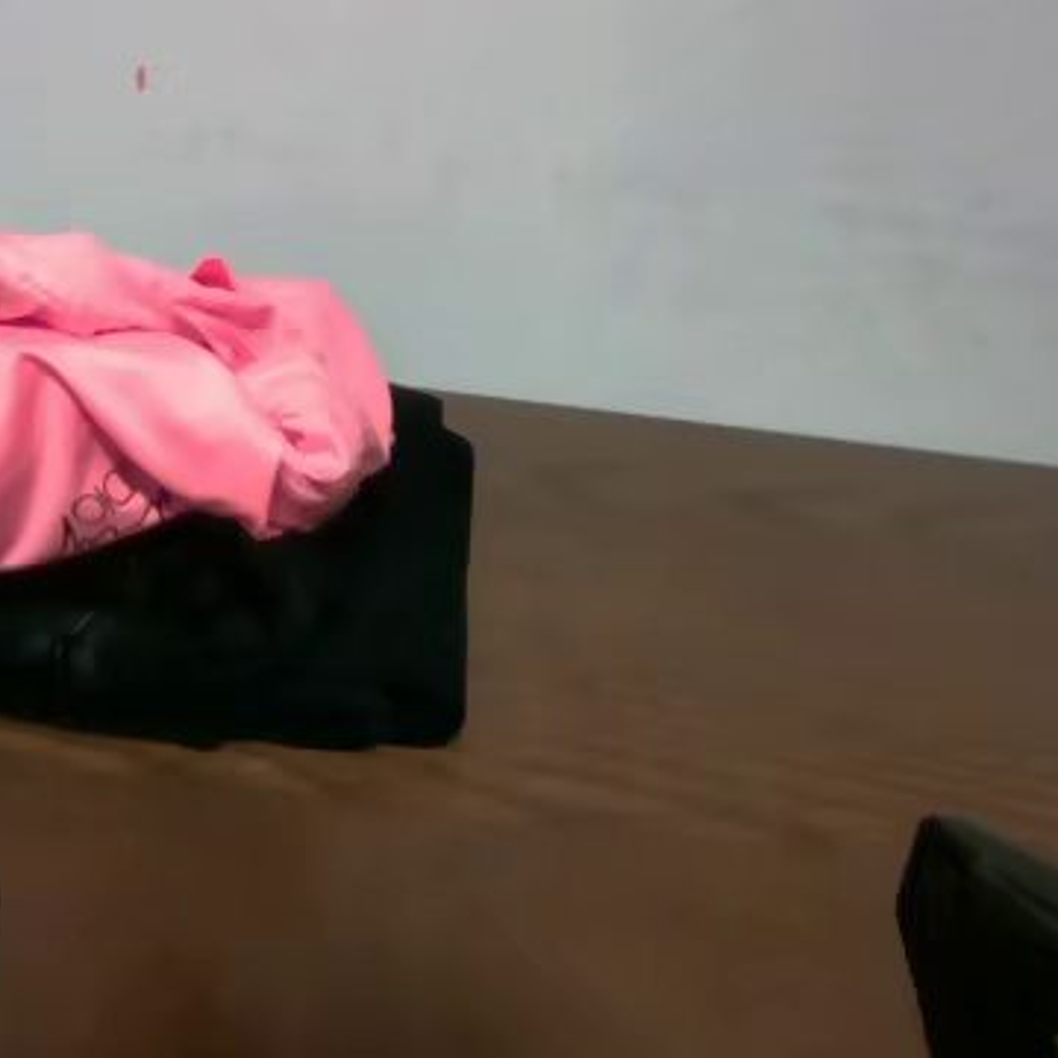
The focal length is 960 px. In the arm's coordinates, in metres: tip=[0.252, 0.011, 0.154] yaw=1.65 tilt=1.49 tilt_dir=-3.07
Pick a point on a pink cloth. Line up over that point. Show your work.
Pink cloth: at (80, 392)
Where the gripper would land: below the image
Error right in the image ≈ -0.099 m
Error up in the image ≈ 0.195 m
Image right, in the arm's axes = (cos(yaw), sin(yaw)) = (cos(1.65), sin(1.65)) = (-0.079, 0.997)
Image up, in the arm's axes = (-sin(yaw), cos(yaw)) = (-0.997, -0.079)
Move = error right × image right + error up × image up = -0.099 × (-0.079, 0.997) + 0.195 × (-0.997, -0.079) = (-0.187, -0.114) m
Goal = tip + move = (0.252, 0.011) + (-0.187, -0.114) = (0.065, -0.103) m
Length of the move = √((-0.187)² + (-0.114)²) = 0.219 m
Already lined up (within 0.02 m)? 0.219 ≥ 0.02, so no
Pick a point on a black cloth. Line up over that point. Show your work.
Black cloth: at (198, 636)
Where the gripper would land: below the image
Error right in the image ≈ -0.064 m
Error up in the image ≈ 0.194 m
Image right, in the arm's axes = (cos(yaw), sin(yaw)) = (cos(1.65), sin(1.65)) = (-0.079, 0.997)
Image up, in the arm's axes = (-sin(yaw), cos(yaw)) = (-0.997, -0.079)
Move = error right × image right + error up × image up = -0.064 × (-0.079, 0.997) + 0.194 × (-0.997, -0.079) = (-0.188, -0.079) m
Goal = tip + move = (0.252, 0.011) + (-0.188, -0.079) = (0.064, -0.068) m
Length of the move = √((-0.188)² + (-0.079)²) = 0.204 m
Already lined up (within 0.02 m)? 0.204 ≥ 0.02, so no
